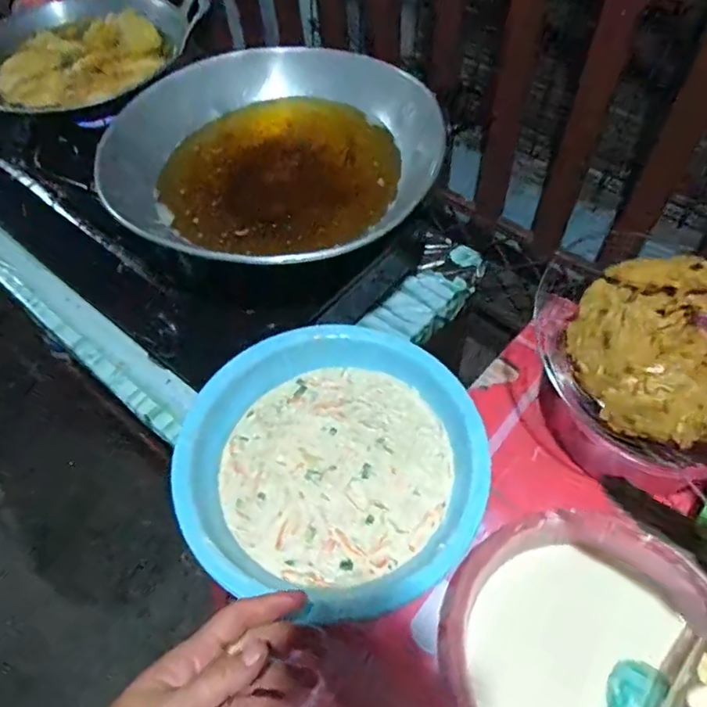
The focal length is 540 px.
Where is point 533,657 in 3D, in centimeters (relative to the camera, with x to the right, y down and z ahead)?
(16.3, 27.5, 48.9)

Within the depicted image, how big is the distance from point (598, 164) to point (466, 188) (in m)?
0.297

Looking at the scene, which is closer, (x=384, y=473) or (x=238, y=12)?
(x=384, y=473)

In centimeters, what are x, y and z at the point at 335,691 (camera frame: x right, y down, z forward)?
(-1.7, 30.7, 49.1)

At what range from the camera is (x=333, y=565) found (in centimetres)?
49.1

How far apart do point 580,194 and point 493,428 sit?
794mm

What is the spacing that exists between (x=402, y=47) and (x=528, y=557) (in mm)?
1212

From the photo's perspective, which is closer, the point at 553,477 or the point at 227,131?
the point at 553,477

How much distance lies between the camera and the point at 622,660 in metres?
0.476

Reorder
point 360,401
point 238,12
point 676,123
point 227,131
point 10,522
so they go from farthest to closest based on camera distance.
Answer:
point 238,12, point 10,522, point 676,123, point 227,131, point 360,401

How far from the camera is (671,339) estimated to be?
0.532 m

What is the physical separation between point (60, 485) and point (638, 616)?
1.125m

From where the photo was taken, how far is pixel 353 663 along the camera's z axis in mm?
504

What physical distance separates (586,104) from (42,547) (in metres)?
1.515

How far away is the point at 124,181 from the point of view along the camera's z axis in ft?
2.001

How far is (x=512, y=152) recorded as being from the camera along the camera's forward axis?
125.9cm

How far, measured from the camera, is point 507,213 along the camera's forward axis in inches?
51.98

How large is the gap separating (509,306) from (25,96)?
3.550ft

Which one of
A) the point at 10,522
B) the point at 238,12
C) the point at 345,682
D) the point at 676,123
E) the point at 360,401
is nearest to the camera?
the point at 345,682

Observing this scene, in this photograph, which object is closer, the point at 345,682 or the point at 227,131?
the point at 345,682

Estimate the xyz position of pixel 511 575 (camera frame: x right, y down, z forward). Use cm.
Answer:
(14.8, 20.8, 50.7)

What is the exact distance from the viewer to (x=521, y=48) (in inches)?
44.98

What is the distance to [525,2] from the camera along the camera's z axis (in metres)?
1.079
